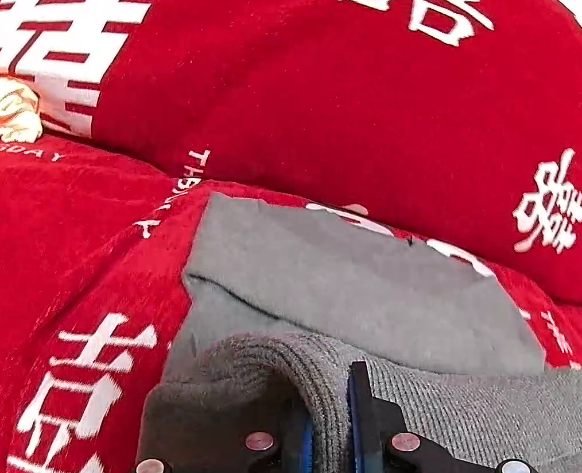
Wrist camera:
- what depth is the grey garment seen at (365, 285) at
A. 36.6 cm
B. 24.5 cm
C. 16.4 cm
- A
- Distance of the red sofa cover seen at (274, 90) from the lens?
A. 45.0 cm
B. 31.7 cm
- A
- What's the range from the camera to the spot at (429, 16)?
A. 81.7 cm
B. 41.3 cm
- B
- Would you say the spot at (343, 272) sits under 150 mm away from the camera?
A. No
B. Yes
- A
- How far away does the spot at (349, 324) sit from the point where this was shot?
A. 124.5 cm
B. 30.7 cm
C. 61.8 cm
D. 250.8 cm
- B
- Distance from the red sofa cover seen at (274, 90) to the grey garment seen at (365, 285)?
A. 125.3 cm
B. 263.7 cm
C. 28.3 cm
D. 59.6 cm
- C
